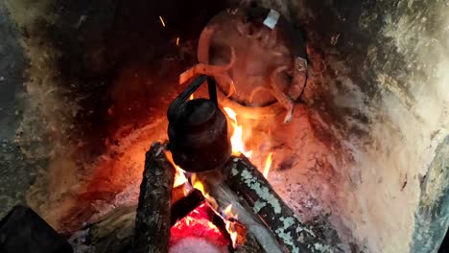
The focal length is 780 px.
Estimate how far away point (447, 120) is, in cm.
174.4
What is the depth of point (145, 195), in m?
2.037
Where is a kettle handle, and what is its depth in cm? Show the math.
Location: (189, 92)
Edge pixels: (167, 112), (214, 80)
Apparent size = √((214 − 167)² + (112 − 80)²) = 57 px
Physical size ≈ 13.9 cm
Distance = focal length × physical size ÷ apparent size = 780 × 13.9 ÷ 57 = 190.2 cm
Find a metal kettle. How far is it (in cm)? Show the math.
Location: (198, 129)
Edge pixels: (195, 79), (200, 172)
Apparent size = √((200 − 195)² + (172 − 79)²) = 93 px
Physical size ≈ 23.0 cm
Distance = focal length × physical size ÷ apparent size = 780 × 23.0 ÷ 93 = 192.9 cm
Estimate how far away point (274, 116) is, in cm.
230.7
